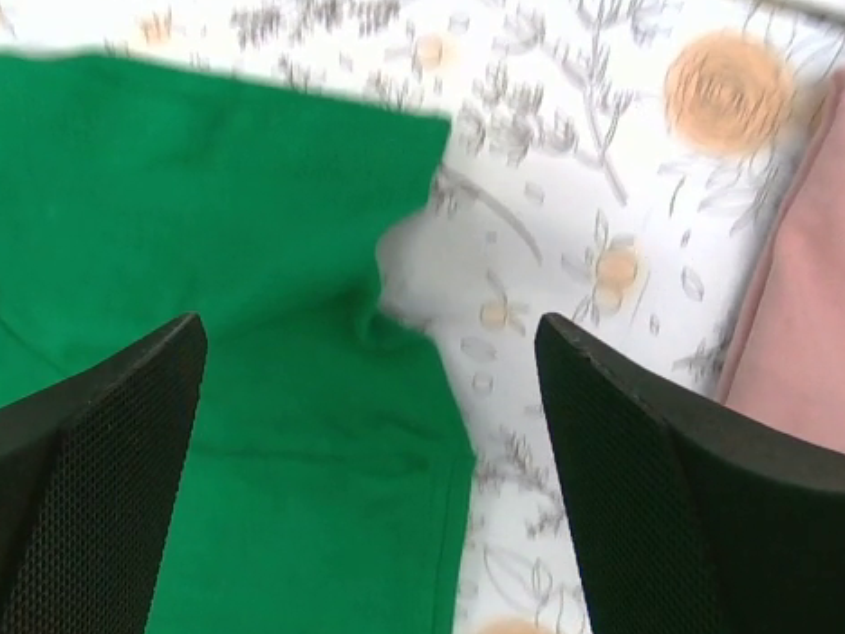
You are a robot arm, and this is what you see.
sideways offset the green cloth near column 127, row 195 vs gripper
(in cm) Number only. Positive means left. +8.3
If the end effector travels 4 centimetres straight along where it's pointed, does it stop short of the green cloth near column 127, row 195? yes
